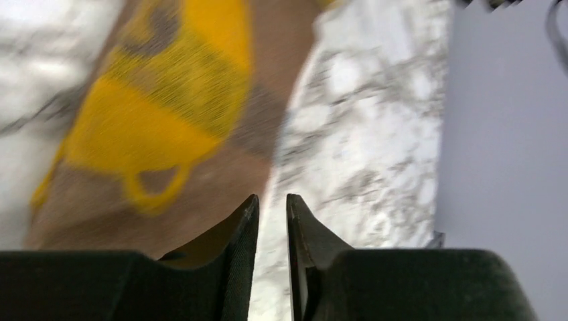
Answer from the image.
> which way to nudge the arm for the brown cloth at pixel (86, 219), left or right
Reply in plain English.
The answer is left.
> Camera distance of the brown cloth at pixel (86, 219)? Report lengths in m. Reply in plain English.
About 0.133 meters from the camera.
